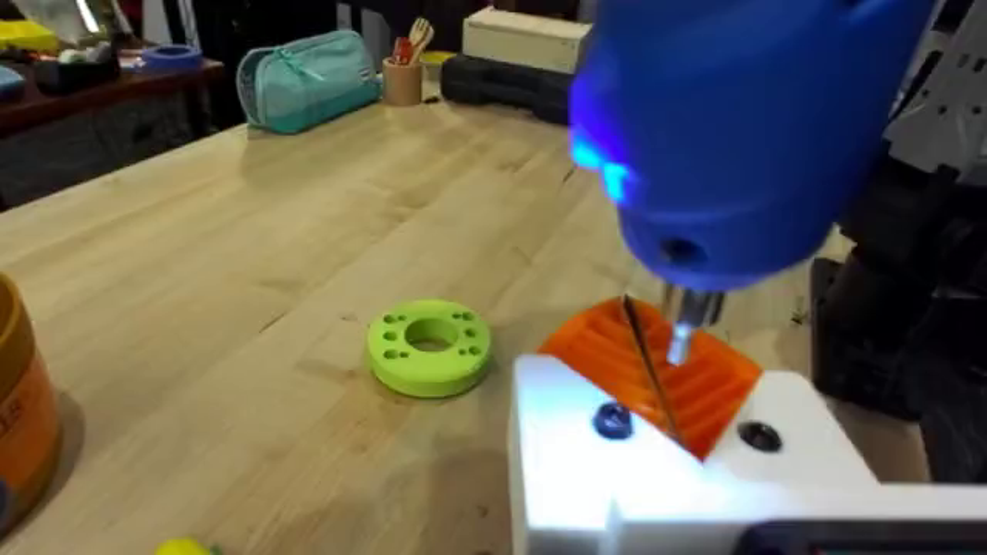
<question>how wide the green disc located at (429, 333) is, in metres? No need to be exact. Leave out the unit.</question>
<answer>0.08</answer>
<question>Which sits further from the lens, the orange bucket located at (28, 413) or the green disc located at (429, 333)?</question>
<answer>green disc</answer>
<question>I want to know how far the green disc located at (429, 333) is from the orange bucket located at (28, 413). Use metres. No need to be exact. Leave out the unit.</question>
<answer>0.23</answer>
